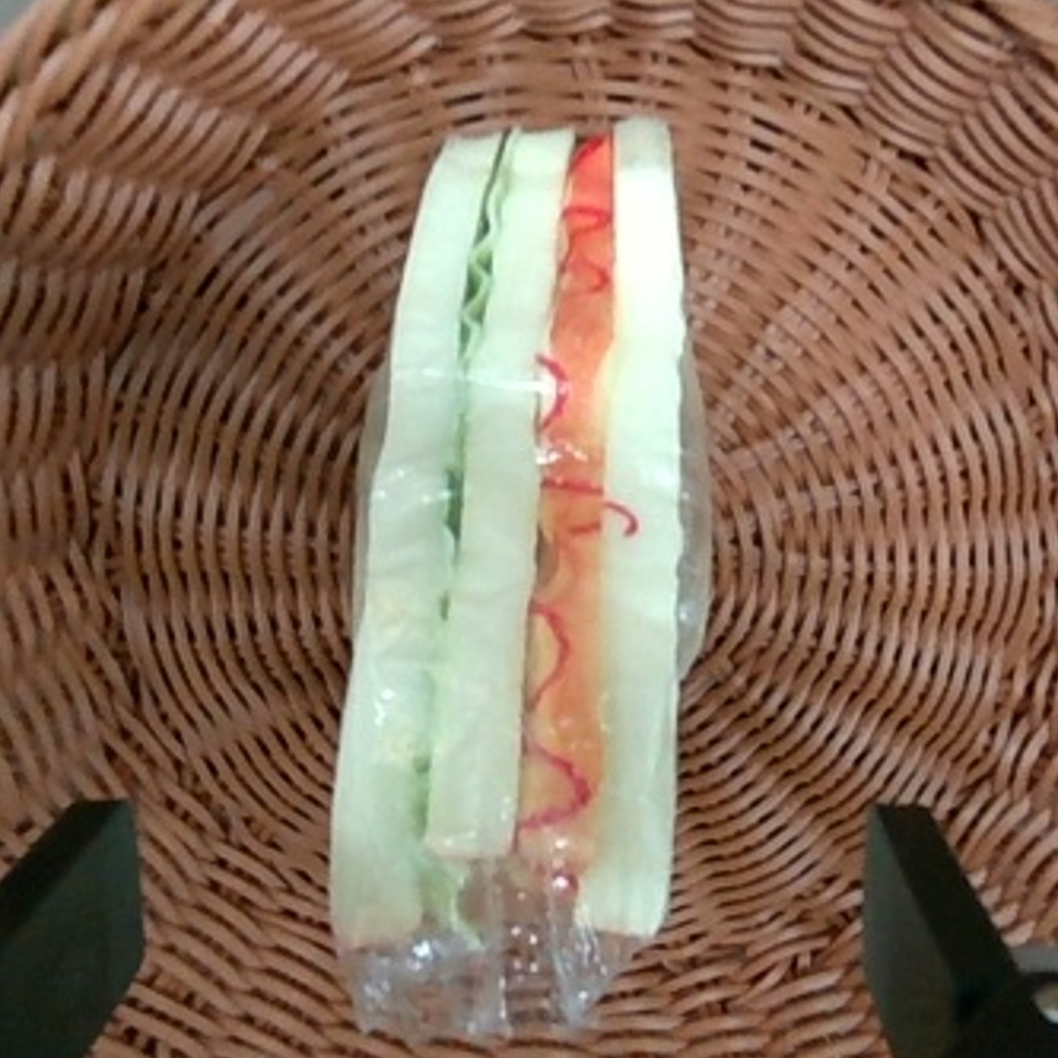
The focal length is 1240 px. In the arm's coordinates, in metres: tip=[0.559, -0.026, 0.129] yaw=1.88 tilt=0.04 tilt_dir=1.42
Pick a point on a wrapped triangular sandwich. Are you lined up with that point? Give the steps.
Wrapped triangular sandwich: at (519, 573)
Spot straight below the gripper: (512, 811)
Error right in the picture ~ 0.001 m
Error up in the picture ~ 0.026 m
Picture right, in the arm's axes = (cos(yaw), sin(yaw)) = (cos(1.88), sin(1.88)) = (-0.304, 0.953)
Picture up, in the arm's axes = (-sin(yaw), cos(yaw)) = (-0.953, -0.304)
Move = error right * picture right + error up * picture up = 0.001 * (-0.304, 0.953) + 0.026 * (-0.953, -0.304) = (-0.025, -0.007) m
New position = tip + move = (0.559, -0.026) + (-0.025, -0.007) = (0.534, -0.033) m
Distance to move = sqrt((-0.025)**2 + (-0.007)**2) = 0.026 m
Lined up (within 0.02 m)? 0.026 >= 0.02, so no
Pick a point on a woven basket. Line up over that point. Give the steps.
Woven basket: at (1008, 382)
Spot straight below the gripper: (512, 811)
Error right in the picture ~ 0.106 m
Error up in the picture ~ 0.041 m
Picture right, in the arm's axes = (cos(yaw), sin(yaw)) = (cos(1.88), sin(1.88)) = (-0.304, 0.953)
Picture up, in the arm's axes = (-sin(yaw), cos(yaw)) = (-0.953, -0.304)
Move = error right * picture right + error up * picture up = 0.106 * (-0.304, 0.953) + 0.041 * (-0.953, -0.304) = (-0.071, 0.089) m
New position = tip + move = (0.559, -0.026) + (-0.071, 0.089) = (0.488, 0.063) m
Distance to move = sqrt((-0.071)**2 + 0.089**2) = 0.114 m
Already lined up (within 0.02 m)? 0.114 >= 0.02, so no
